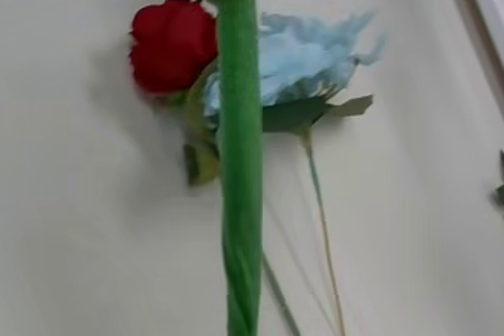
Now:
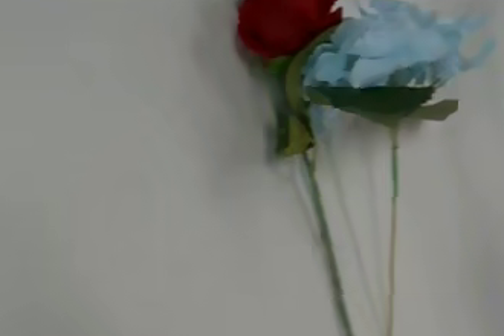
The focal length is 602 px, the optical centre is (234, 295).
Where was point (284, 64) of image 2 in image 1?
[182, 98]
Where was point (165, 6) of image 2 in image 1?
[57, 67]
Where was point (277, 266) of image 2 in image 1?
[213, 289]
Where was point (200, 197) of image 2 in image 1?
[123, 240]
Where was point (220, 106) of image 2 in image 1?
[129, 149]
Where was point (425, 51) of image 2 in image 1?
[309, 64]
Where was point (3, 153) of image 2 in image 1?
out of view
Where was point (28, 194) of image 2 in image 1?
out of view
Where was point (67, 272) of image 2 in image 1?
out of view
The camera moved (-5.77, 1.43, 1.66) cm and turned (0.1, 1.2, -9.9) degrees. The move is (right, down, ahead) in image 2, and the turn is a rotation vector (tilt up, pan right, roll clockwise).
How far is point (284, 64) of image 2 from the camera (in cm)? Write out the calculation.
Match in image 1: (182, 98)
Lens distortion: small
With the camera's turn undone = (182, 98) rotated by (-0.1, -1.2, 9.9) degrees = (204, 92)
Shift in x = 204 - 284 = -80 px
Pixels from centre = 204 - 234 = -30 px
Depth = (focal length · move right - pixels from centre · move ahead) / shift = (602 · (-5.77) - (-30) · 1.66) / (-80) = (-3473.54 - (-49.8)) / (-80) = -3423.74 / (-80) = 42.8 cm
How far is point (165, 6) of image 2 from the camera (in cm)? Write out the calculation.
Match in image 1: (57, 67)
Lens distortion: small
With the camera's turn undone = (57, 67) rotated by (-0.1, -1.2, 9.9) degrees = (85, 39)
Shift in x = 85 - 165 = -80 px
Pixels from centre = 85 - 234 = -149 px
Depth = (focal length · move right - pixels from centre · move ahead) / shift = (602 · (-5.77) - (-149) · 1.66) / (-80) = (-3473.54 - (-247.34)) / (-80) = -3226.2 / (-80) = 40.3 cm
